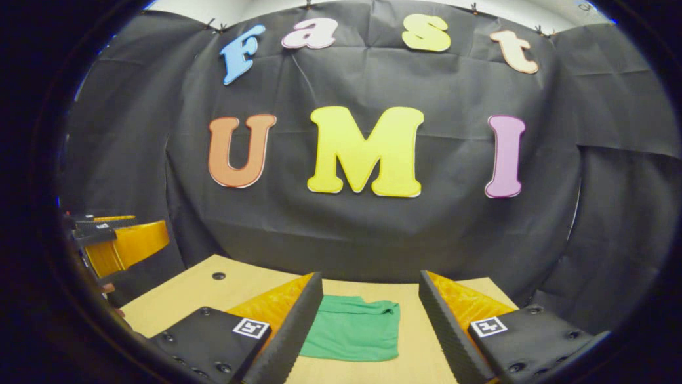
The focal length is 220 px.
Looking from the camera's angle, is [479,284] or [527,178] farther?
[479,284]

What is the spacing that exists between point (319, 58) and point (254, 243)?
0.804m

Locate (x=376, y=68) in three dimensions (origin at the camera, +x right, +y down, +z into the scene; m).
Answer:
(0.108, -0.476, 0.600)

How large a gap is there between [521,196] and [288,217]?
0.796 metres

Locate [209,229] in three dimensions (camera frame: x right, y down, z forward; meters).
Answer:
(-0.524, 0.169, 0.709)

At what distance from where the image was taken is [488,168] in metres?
0.536

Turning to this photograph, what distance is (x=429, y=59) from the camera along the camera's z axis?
56.1 centimetres

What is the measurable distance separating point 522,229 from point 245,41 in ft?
4.794

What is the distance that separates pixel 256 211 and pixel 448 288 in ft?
2.287

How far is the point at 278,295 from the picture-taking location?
0.111 metres

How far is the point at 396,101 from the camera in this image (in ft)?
1.946

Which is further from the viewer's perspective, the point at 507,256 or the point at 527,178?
the point at 507,256

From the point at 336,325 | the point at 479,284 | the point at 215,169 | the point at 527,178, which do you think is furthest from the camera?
the point at 215,169

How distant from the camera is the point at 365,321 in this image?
454 millimetres

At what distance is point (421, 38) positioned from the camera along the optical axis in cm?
56.2

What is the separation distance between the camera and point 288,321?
0.269 ft

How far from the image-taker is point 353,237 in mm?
655
